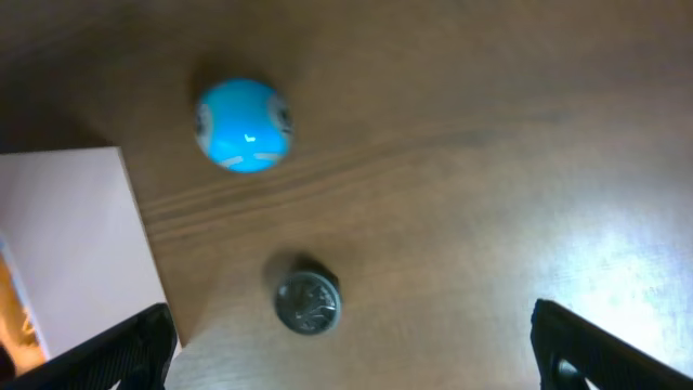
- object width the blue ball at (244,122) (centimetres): 6
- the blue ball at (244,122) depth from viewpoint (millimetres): 209
